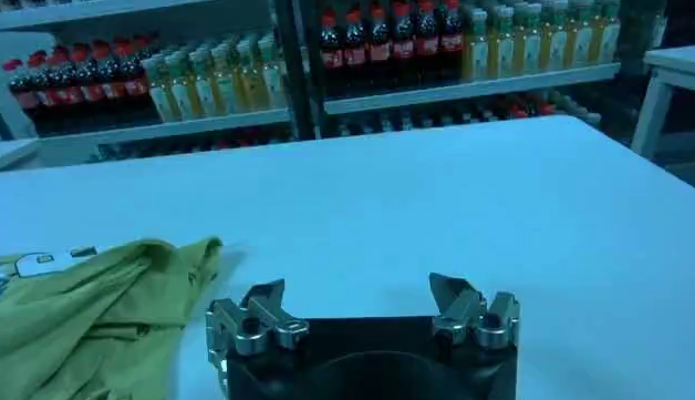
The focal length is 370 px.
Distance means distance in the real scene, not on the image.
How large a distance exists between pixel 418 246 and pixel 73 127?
1322mm

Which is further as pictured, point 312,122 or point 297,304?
point 312,122

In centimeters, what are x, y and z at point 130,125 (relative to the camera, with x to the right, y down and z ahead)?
(-72.4, -24.6, 122.4)

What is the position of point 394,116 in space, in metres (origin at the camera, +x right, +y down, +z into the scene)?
(0.160, -0.281, 1.249)

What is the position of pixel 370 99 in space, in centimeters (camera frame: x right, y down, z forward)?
(7.3, -32.2, 118.3)

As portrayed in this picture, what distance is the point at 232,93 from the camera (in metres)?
1.218

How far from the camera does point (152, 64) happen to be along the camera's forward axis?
3.861 feet

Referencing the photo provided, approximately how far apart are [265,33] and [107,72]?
519 mm

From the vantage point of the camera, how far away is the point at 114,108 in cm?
123.6

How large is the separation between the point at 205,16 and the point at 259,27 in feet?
0.656

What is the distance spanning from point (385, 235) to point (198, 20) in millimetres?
1311

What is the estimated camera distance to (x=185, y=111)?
1.232m

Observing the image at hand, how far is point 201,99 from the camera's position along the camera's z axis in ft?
3.991

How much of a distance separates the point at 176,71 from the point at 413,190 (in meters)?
1.002

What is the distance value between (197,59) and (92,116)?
422mm

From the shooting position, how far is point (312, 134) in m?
1.262

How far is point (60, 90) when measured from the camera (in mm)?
1192

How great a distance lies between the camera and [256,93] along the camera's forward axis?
4.022 ft

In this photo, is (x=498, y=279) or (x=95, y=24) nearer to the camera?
(x=498, y=279)

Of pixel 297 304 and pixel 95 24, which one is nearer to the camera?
pixel 297 304

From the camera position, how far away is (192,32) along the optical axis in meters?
1.396
